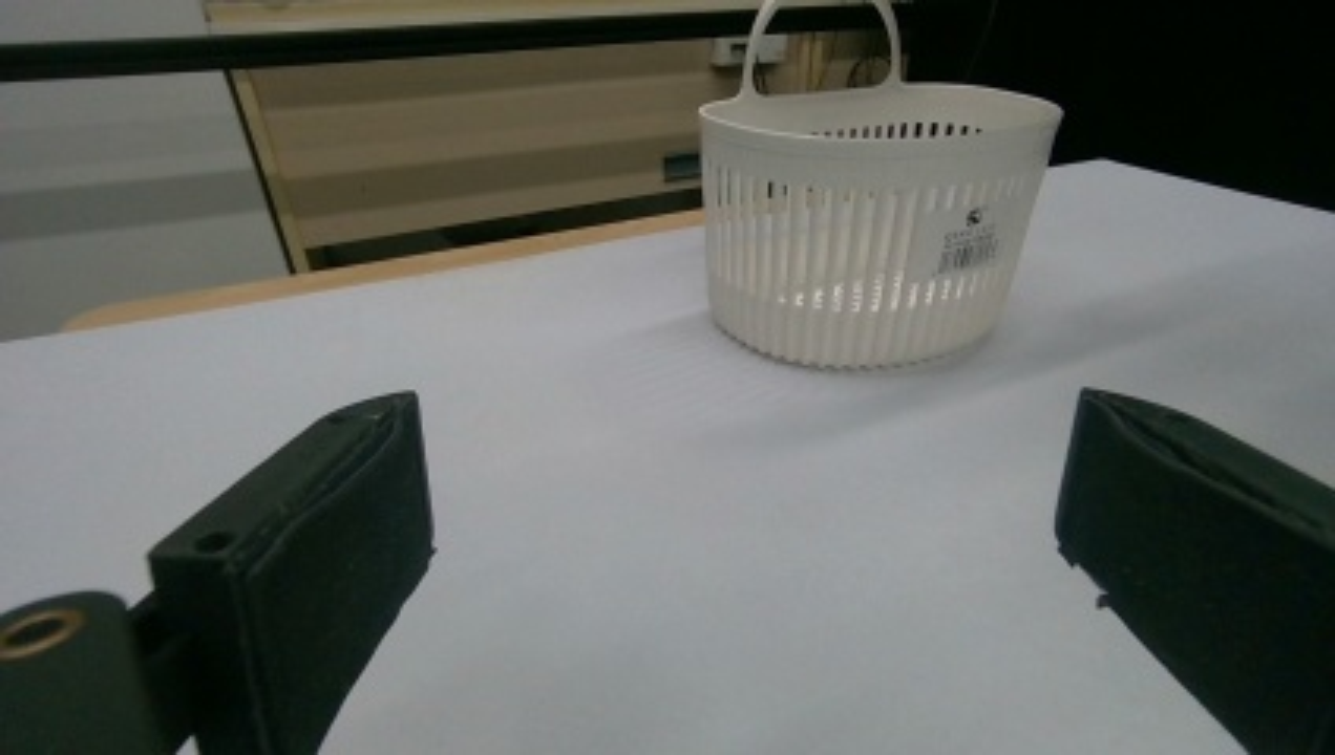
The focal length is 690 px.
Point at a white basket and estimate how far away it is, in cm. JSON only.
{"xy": [873, 180], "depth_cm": 25.4}
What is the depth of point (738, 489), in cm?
23.6
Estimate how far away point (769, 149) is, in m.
0.264
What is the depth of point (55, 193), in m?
1.091
